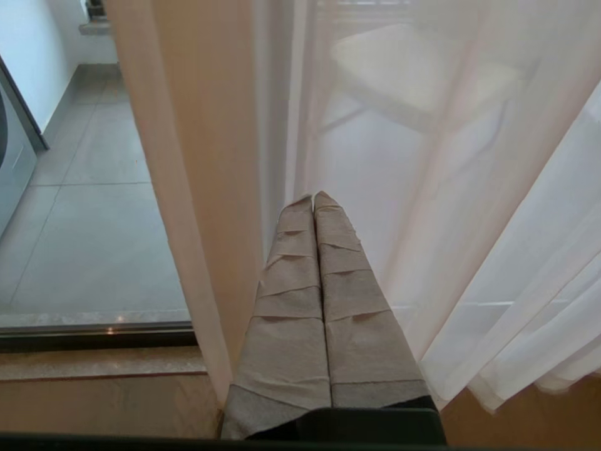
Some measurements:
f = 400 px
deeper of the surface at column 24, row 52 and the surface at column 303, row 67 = surface at column 24, row 52
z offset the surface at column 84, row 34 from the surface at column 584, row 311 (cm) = 87.1
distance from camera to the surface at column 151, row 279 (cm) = 130.6
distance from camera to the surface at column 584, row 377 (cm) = 119.7
